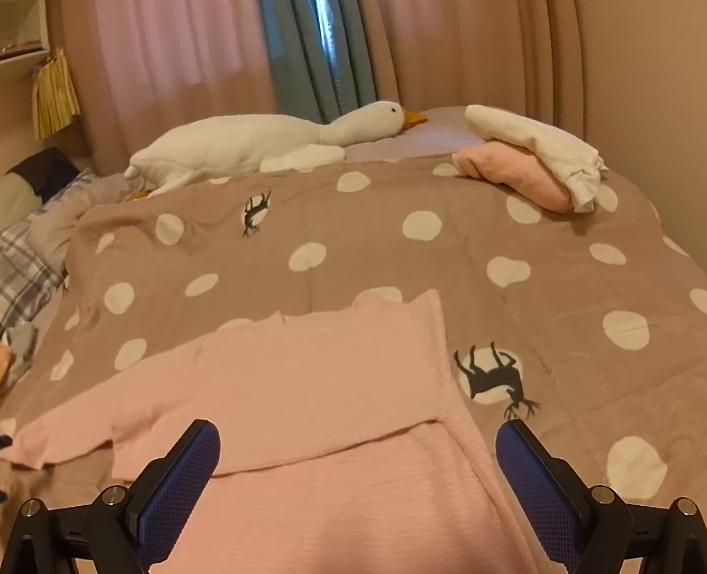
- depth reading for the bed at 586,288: 16 inches
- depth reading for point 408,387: 12 inches
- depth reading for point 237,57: 45 inches
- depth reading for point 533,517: 3 inches
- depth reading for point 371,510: 9 inches
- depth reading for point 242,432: 12 inches
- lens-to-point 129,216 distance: 25 inches
